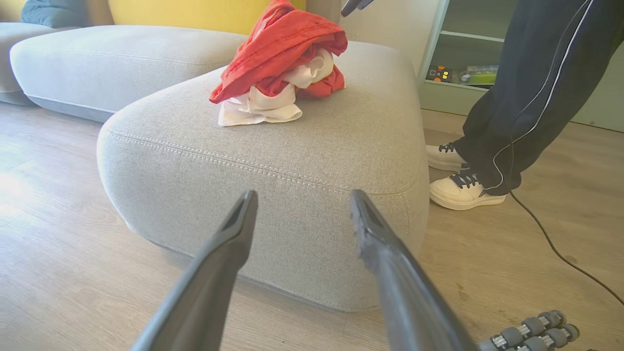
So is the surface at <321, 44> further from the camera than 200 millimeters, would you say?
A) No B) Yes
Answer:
B) Yes
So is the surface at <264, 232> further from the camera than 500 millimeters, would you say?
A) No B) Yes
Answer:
A) No
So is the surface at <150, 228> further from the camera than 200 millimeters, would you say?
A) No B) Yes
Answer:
B) Yes
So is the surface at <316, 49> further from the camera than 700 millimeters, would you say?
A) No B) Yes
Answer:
A) No
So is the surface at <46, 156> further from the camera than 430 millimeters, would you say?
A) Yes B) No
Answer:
A) Yes
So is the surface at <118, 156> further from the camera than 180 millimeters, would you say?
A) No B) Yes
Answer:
B) Yes
